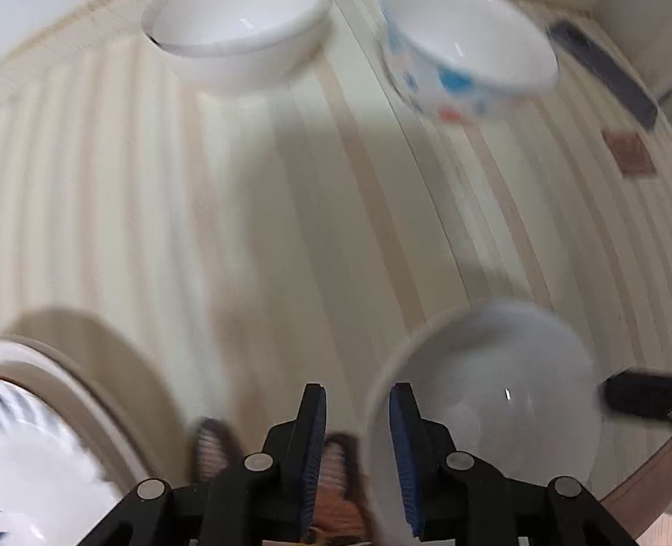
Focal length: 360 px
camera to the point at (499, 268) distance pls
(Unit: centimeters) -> 20.6
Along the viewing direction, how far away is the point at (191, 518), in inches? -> 2.3
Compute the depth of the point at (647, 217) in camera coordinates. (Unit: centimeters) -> 23.4
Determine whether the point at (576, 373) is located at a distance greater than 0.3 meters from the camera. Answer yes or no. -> No
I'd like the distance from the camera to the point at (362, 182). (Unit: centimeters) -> 21.1
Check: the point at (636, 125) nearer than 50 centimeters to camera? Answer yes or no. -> Yes
